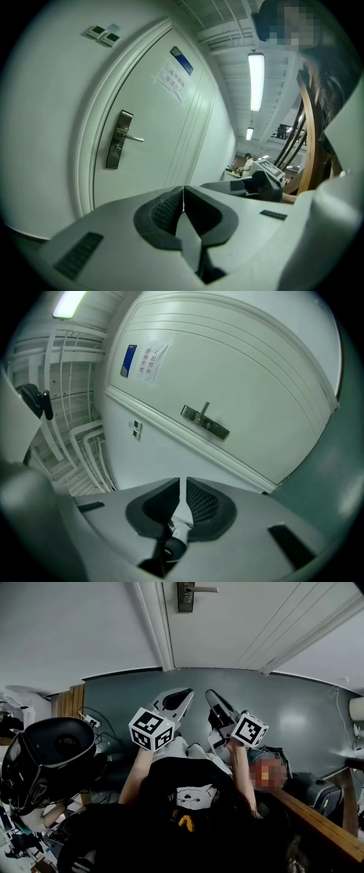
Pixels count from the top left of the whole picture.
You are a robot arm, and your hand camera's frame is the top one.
If I'm looking through this camera, how far away is the paper sign @ [172, 80]? Answer in a sentence.
=> The paper sign @ [172, 80] has a depth from the camera of 55.9 centimetres.
Estimate the distance between the camera and the surface at [223, 197]. Answer in a sentence.
=> From the lens, the surface at [223, 197] is about 7.2 centimetres away.
Kindly provide the distance between the paper sign @ [172, 80] and the surface at [140, 92]. Answer in a sentence.
=> The surface at [140, 92] lies at a distance from the paper sign @ [172, 80] of about 28.4 centimetres.
Please estimate how far the surface at [122, 191] lies from the surface at [148, 144]. Answer in a sentence.
=> The vector from the surface at [122, 191] to the surface at [148, 144] has a length of 36.1 centimetres.
